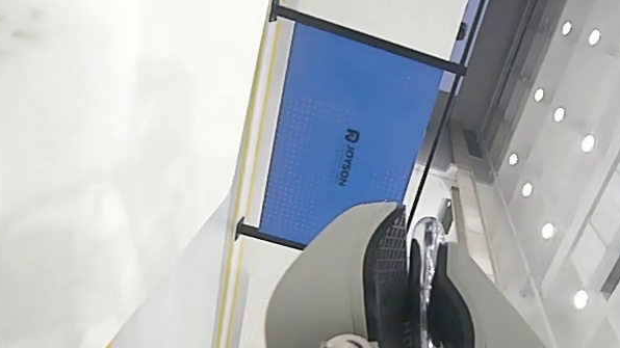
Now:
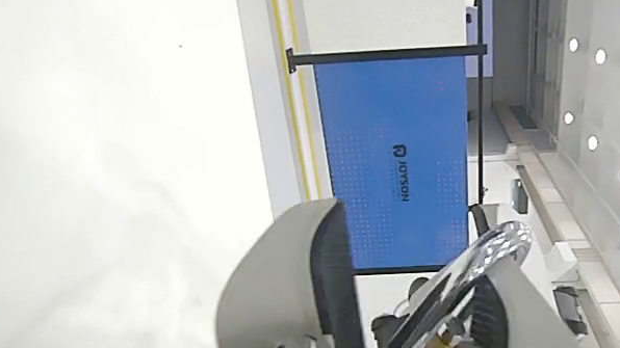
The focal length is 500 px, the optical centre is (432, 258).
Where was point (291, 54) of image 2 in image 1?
[277, 3]
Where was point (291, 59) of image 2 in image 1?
[275, 8]
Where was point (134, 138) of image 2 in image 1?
[161, 58]
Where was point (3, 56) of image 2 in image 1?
out of view
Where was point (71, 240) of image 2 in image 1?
[81, 141]
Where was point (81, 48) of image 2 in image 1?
out of view
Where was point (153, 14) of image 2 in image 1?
out of view
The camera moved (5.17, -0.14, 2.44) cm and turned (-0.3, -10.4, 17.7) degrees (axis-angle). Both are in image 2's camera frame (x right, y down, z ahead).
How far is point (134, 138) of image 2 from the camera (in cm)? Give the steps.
Match in image 1: (161, 58)
Lens distortion: too large to triangulate
Depth by eye ~ 34.2 cm
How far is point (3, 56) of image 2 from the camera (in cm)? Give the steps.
Match in image 1: out of view, so can't triangulate
Depth by eye ~ 22.7 cm
